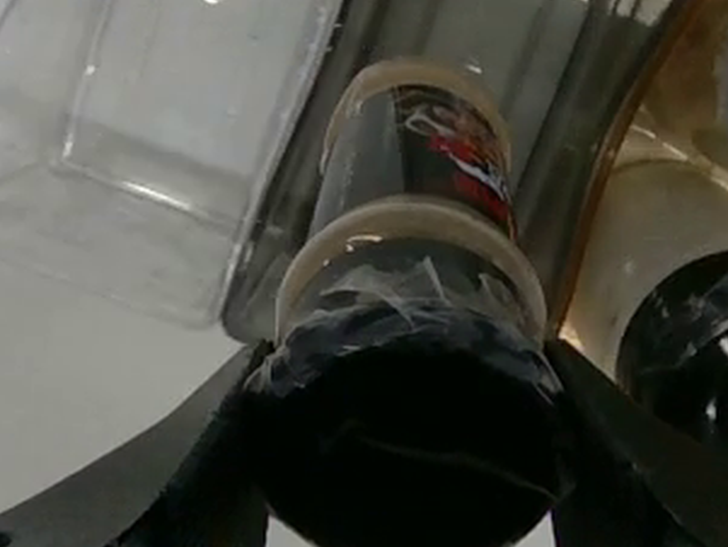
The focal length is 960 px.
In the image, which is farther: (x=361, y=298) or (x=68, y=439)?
(x=68, y=439)

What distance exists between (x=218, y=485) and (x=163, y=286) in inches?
8.84

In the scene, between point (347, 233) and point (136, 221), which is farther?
point (136, 221)

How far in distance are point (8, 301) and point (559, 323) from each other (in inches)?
7.34

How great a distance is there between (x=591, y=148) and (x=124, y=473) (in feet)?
0.633

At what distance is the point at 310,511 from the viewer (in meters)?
0.121

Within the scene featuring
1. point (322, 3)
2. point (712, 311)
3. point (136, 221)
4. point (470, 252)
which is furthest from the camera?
point (136, 221)

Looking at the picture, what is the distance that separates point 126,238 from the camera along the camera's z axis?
31.5 cm

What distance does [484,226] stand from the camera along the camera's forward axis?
13.9 centimetres

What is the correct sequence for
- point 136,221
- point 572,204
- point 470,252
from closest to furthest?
point 470,252, point 572,204, point 136,221

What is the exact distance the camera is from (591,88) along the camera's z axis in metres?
0.283

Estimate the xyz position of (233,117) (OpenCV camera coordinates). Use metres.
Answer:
(-0.041, -0.049, 0.300)

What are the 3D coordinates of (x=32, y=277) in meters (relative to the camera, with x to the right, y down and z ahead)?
(-0.109, 0.001, 0.322)

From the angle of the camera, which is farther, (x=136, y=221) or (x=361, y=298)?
(x=136, y=221)

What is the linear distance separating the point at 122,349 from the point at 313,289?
0.214m

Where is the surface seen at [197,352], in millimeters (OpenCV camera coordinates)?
(-56, 26, 326)

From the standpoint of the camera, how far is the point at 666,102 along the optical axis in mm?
248

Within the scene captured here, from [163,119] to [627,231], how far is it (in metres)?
0.149

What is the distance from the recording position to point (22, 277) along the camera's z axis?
0.322 m

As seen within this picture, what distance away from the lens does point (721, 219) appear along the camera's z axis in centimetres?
22.8

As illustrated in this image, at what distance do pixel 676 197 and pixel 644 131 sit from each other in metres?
0.044

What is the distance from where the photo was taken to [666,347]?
0.199 metres

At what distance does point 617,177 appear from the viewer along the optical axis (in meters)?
0.281
